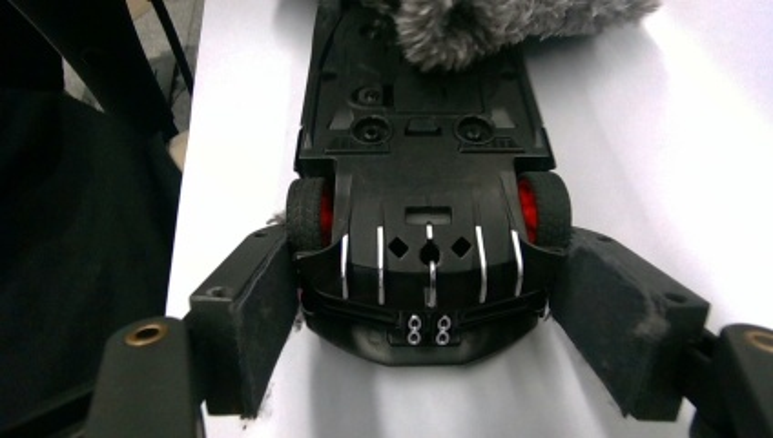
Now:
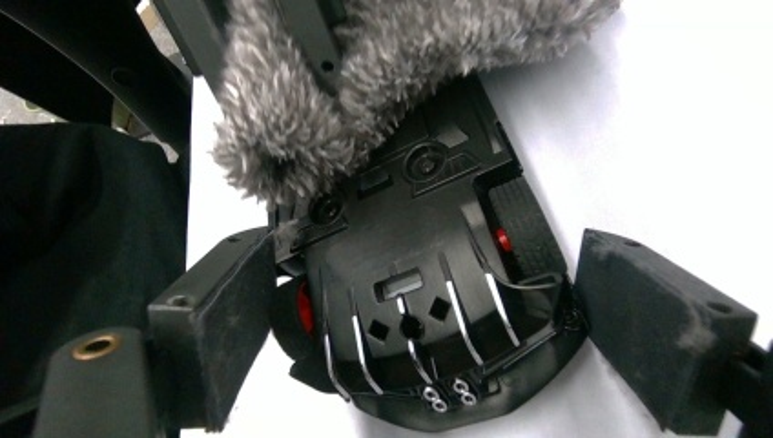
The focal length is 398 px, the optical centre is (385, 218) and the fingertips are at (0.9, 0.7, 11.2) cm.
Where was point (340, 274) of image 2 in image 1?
[372, 188]
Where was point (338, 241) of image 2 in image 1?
[376, 161]
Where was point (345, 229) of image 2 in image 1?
[386, 153]
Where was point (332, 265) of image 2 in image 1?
[366, 179]
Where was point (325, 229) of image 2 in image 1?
[365, 146]
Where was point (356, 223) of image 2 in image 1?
[399, 153]
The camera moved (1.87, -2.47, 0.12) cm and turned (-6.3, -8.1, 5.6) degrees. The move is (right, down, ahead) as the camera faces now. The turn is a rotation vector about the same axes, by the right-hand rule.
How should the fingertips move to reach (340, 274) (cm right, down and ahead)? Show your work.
Same point in image 1: (372, 188)
Lens distortion: small
With the camera's turn undone = (372, 188) rotated by (6.3, 8.1, -5.6) degrees = (424, 142)
Parallax in y = 142 - 274 = -132 px
Pixels from centre = 142 - 218 = -76 px
Depth = (focal length * move down - pixels from centre * move ahead) / parallax = (398 * (-2.47) - (-76) * 0.12) / (-132) = (-983.06 - (-9.12)) / (-132) = -973.94 / (-132) = 7.4 cm
Right of the camera = (x - centre x) * depth / focal length = (340 - 385) * 7.4 / 398 = -0.8 cm
Down from the camera = (y - centre y) * depth / focal length = (274 - 218) * 7.4 / 398 = 1.0 cm
Offset = (right, down, depth) - fingertips = (-0.8, 1.0, 7.4) - (0.9, 0.7, 11.2) = (-1.7, 0.3, -3.8) cm
Is that point where the fingertips would close? maybe
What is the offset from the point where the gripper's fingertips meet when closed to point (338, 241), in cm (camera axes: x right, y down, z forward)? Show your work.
Same point in image 1: (376, 161)
Lens distortion: small
With the camera's turn undone = (376, 161) rotated by (6.3, 8.1, -5.6) degrees = (425, 113)
Parallax in y = 113 - 241 = -128 px
Pixels from centre = 113 - 218 = -105 px
Depth = (focal length * move down - pixels from centre * move ahead) / parallax = (398 * (-2.47) - (-105) * 0.12) / (-128) = (-983.06 - (-12.6)) / (-128) = -970.46 / (-128) = 7.6 cm
Right of the camera = (x - centre x) * depth / focal length = (338 - 385) * 7.6 / 398 = -0.9 cm
Down from the camera = (y - centre y) * depth / focal length = (241 - 218) * 7.6 / 398 = 0.4 cm
Offset = (right, down, depth) - fingertips = (-0.9, 0.4, 7.6) - (0.9, 0.7, 11.2) = (-1.8, -0.3, -3.6) cm
Is that point where the fingertips would close? maybe
